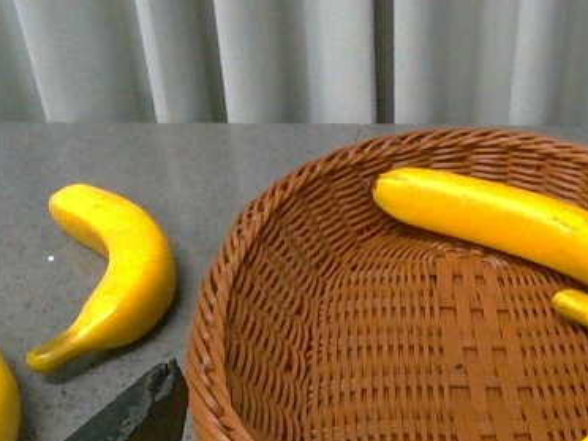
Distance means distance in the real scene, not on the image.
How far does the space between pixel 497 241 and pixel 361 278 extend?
86 mm

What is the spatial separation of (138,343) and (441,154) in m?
0.23

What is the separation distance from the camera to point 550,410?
27.9 centimetres

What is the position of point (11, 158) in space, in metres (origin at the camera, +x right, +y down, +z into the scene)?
(-0.259, -0.057, 0.618)

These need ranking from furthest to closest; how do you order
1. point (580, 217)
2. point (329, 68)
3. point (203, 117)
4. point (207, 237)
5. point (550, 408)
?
point (203, 117), point (329, 68), point (207, 237), point (580, 217), point (550, 408)

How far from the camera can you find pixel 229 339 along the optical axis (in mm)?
272

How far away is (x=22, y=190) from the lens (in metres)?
0.56

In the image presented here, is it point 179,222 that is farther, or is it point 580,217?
point 179,222

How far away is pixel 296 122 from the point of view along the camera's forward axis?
68.9 cm

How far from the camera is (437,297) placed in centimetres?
36.0

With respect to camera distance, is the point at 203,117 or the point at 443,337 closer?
the point at 443,337

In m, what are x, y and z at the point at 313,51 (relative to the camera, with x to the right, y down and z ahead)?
(0.021, -0.172, 0.645)

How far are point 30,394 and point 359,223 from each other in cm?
21.1

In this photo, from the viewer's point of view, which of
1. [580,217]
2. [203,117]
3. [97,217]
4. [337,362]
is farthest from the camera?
[203,117]

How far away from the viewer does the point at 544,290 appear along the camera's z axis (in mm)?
353

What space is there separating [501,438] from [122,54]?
0.57 meters

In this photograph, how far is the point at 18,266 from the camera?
0.45 m

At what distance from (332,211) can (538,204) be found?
127 millimetres

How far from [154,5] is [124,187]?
7.62 inches

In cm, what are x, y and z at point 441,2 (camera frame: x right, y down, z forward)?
(14.1, -20.8, 59.1)

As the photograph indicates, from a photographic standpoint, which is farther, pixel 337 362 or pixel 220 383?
pixel 337 362

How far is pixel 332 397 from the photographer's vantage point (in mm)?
299

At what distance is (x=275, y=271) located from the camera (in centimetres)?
34.4
